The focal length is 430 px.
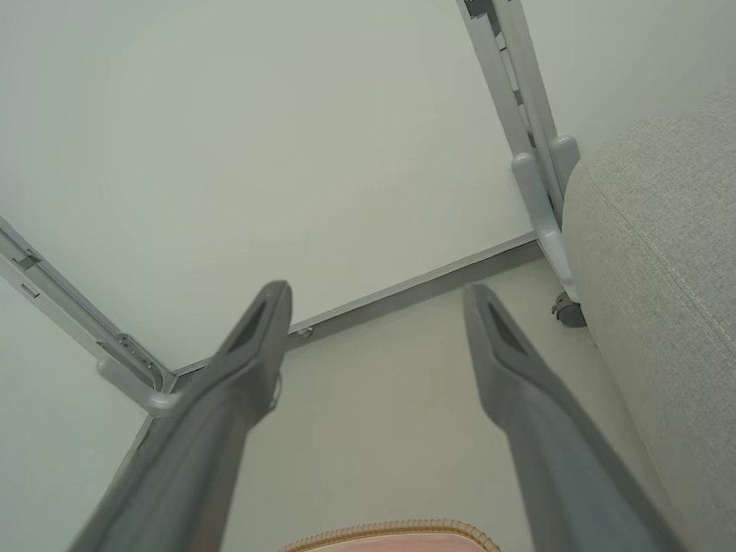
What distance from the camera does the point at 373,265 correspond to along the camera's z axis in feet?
3.05

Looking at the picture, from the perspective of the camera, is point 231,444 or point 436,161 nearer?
point 231,444

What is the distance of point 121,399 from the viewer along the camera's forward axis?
981 millimetres

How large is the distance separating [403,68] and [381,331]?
553 millimetres

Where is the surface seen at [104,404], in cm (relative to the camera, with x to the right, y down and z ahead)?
(-59.7, 29.1, 93.8)

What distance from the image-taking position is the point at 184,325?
1.06m

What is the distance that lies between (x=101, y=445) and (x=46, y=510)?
0.16 meters

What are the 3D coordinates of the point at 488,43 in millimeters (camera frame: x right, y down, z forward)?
(192, -370, 689)

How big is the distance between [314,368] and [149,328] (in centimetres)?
44.3

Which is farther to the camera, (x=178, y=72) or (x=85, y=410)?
(x=85, y=410)

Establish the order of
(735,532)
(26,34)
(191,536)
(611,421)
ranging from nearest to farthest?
(191,536) < (735,532) < (611,421) < (26,34)

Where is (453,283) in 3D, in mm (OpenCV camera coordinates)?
(202, 16, 999)

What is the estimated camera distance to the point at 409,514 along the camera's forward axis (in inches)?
24.73

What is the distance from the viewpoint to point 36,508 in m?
0.74

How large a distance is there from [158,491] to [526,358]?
68 millimetres

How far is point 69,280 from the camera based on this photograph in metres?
1.00

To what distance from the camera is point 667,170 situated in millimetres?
365

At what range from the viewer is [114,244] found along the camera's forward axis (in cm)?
93.4

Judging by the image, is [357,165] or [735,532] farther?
[357,165]

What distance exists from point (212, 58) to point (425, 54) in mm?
352

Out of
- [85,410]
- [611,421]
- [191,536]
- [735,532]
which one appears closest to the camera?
[191,536]

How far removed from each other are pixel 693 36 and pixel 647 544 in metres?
0.87

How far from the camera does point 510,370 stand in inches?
3.19
